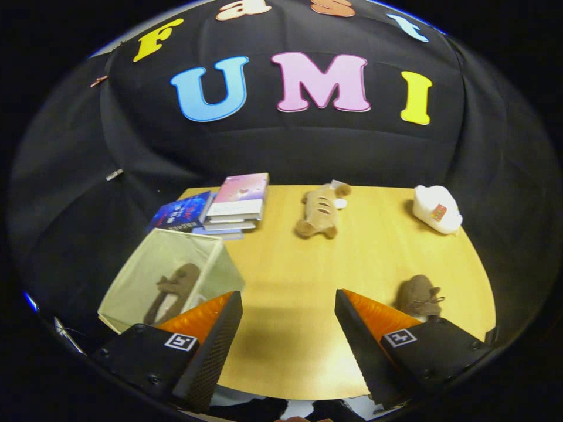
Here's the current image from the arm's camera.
What's the distance to the pale green storage box near (140,281) from the camera position? (in centimeters) Digits only.
=> 31.1
The tan plush toy near (319,211) is how far from the camera? (in centimeters) Digits only.
=> 51.6
Need the closer of the blue book near (181,214) and the wooden table near (290,275) to the camera.
=> wooden table
Kindly provide the distance between the wooden table near (290,275) and the tan plush toy near (319,211). (in centimeters) Digits only.
=> 21.2
What depth does the camera see the surface at (387,129) at? (in centimeters) Digits only.
=> 63.9
Is the surface at (361,149) nearer the camera than the surface at (233,85), or is it the reverse?
=> surface at (233,85)
Measure how much further back the surface at (325,79) is relative to the surface at (347,306). (in centimeters) Digits only.
=> 41.8
If you stretched a string from the pale green storage box near (140,281) straight to the blue book near (181,214), how long would it be? (in centimeters) Digits only.
=> 34.8
